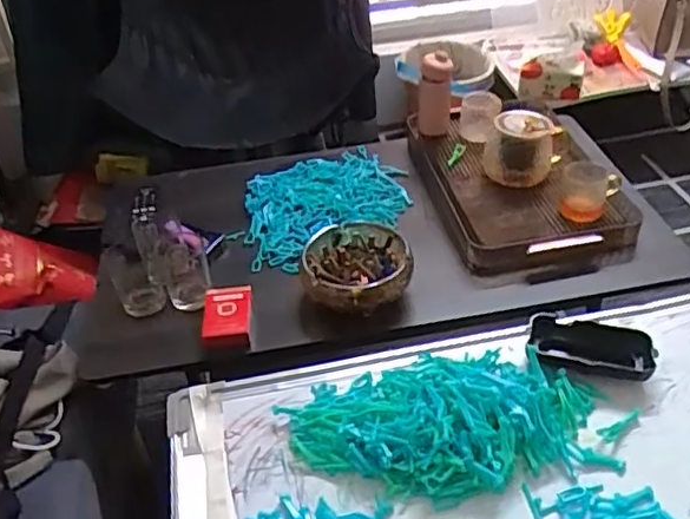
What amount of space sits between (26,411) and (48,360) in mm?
66

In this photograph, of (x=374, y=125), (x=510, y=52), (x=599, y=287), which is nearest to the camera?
(x=599, y=287)

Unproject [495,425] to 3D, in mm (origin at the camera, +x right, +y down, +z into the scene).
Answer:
(121, 133, 545)

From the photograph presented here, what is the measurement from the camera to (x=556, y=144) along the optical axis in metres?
0.99

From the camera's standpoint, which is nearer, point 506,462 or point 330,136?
point 506,462

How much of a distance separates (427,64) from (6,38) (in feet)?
4.63

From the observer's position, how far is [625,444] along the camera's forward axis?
54.9 cm

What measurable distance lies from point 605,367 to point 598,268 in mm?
333

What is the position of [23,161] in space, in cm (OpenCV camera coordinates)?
(-96.9, -29.6, 208.0)

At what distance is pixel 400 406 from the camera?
0.55 meters

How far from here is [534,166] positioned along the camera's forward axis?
984 mm

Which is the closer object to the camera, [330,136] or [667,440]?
[667,440]

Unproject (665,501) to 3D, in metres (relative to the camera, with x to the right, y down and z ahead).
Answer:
(0.242, 0.183, 0.510)

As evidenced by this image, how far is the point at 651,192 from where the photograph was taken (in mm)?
1686

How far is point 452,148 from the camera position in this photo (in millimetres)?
1088

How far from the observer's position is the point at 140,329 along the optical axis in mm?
914

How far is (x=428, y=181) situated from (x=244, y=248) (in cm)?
30.5

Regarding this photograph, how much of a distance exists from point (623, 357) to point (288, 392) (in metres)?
0.30

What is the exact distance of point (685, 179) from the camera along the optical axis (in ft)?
5.79

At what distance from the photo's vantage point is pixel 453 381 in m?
0.56

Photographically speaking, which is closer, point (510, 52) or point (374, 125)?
point (510, 52)

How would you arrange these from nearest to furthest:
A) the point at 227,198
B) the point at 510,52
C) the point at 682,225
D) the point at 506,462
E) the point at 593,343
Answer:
the point at 506,462 → the point at 593,343 → the point at 227,198 → the point at 682,225 → the point at 510,52

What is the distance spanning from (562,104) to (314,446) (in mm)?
1231
